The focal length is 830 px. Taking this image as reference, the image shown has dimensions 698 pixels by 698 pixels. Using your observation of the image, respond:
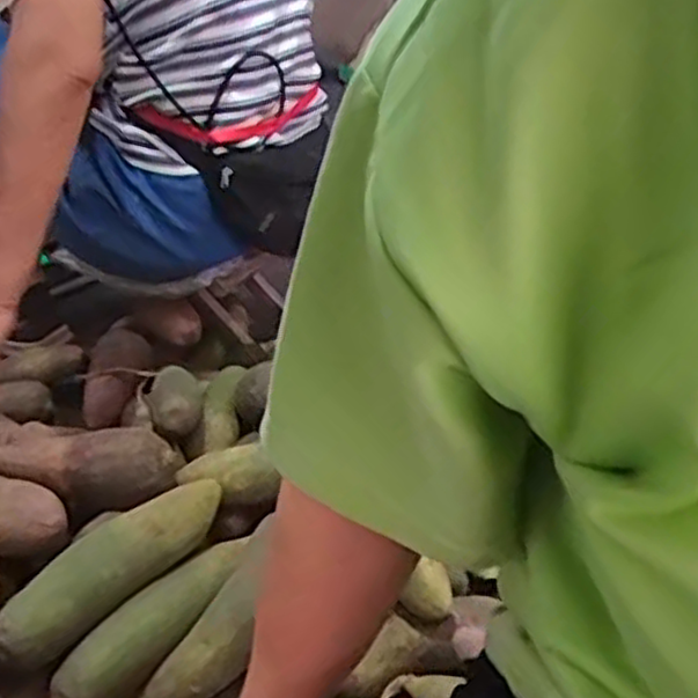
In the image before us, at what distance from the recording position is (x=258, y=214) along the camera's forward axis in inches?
38.13

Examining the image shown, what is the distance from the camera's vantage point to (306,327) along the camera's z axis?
0.297 m

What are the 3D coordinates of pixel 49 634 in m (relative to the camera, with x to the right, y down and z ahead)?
(-0.216, 0.206, 0.596)

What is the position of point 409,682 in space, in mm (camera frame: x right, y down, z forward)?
(48, 266, 656)

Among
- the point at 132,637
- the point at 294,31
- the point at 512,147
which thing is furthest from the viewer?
the point at 294,31

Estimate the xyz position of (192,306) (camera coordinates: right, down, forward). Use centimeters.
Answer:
(-21.5, -5.9, 113.6)

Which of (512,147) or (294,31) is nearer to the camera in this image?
(512,147)

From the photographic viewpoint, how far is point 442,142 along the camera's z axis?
19.9 cm

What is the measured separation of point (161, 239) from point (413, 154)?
847mm

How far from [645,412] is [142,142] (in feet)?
2.760

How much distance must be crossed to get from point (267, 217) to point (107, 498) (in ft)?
1.296

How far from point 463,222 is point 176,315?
3.109 feet

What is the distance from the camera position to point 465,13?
0.626 feet

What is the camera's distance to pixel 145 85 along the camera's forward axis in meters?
0.920

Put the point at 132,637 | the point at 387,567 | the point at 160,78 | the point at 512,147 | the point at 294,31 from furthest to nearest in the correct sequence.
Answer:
1. the point at 294,31
2. the point at 160,78
3. the point at 132,637
4. the point at 387,567
5. the point at 512,147

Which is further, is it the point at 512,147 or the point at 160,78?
the point at 160,78

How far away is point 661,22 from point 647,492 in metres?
0.113

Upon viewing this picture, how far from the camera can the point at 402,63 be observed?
0.686 ft

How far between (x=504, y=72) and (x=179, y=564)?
578 mm

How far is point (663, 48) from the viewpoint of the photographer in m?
0.174

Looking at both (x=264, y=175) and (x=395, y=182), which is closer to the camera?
(x=395, y=182)

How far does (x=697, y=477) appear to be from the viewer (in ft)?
0.646

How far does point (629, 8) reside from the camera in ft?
0.567
